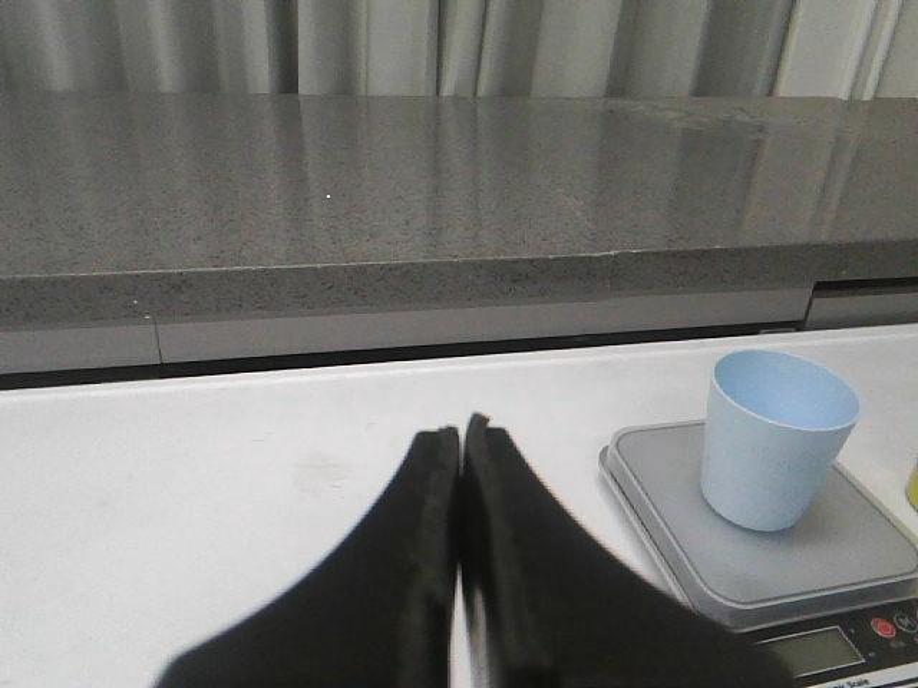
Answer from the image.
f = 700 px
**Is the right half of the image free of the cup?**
no

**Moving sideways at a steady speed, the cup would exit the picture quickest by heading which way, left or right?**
right

